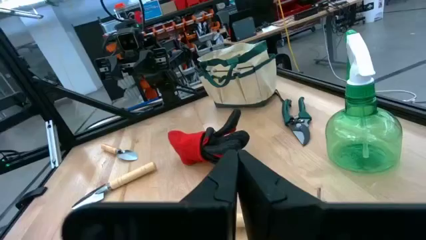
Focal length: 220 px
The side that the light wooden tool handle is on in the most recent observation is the left.
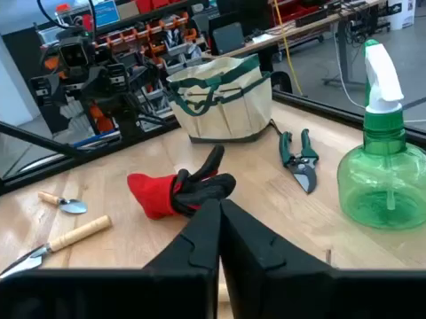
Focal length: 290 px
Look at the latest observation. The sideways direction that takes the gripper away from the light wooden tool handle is right.
